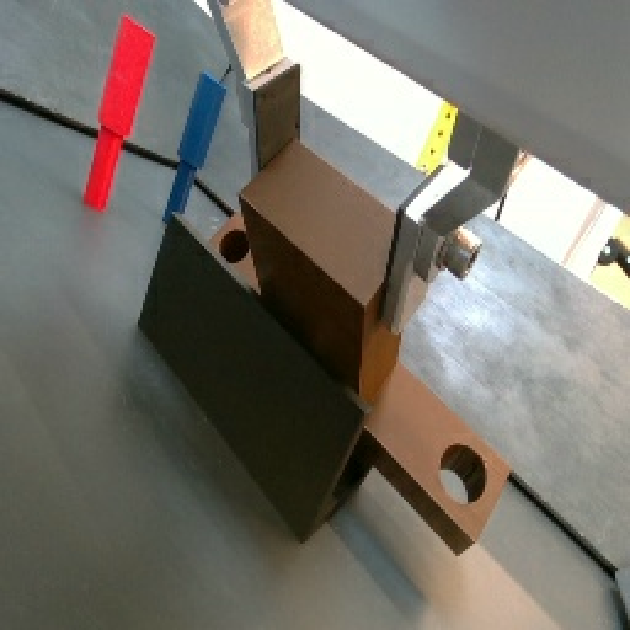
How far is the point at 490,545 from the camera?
226mm

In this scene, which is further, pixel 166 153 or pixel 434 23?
pixel 166 153

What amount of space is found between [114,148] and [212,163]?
0.25 m

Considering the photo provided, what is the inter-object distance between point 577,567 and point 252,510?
250 millimetres

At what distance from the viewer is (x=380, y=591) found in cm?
15.2

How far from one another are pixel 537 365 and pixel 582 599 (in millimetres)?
165

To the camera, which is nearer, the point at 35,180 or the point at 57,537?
the point at 57,537

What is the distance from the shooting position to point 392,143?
23.17 inches

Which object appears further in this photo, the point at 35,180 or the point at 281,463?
the point at 35,180

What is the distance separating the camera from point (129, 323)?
196 millimetres

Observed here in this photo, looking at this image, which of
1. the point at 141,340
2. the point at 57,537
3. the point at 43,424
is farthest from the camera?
the point at 141,340

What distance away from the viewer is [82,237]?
23.7 centimetres

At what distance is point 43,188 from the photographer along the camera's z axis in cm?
25.8

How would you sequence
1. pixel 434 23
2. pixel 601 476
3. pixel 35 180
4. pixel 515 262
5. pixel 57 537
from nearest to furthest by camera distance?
pixel 434 23 < pixel 57 537 < pixel 35 180 < pixel 601 476 < pixel 515 262

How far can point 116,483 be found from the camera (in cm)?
12.5

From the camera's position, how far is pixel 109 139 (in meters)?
0.27

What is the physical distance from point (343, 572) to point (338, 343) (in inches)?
2.66

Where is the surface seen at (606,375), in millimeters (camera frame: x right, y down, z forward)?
(278, 40, 354)

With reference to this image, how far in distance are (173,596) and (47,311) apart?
11.6 cm

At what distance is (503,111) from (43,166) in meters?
0.33

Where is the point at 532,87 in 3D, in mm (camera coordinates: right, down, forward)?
(33, -26, 56)

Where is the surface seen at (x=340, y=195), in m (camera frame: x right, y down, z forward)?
(0.012, -0.033, 0.141)

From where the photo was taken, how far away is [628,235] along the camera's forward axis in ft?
4.19
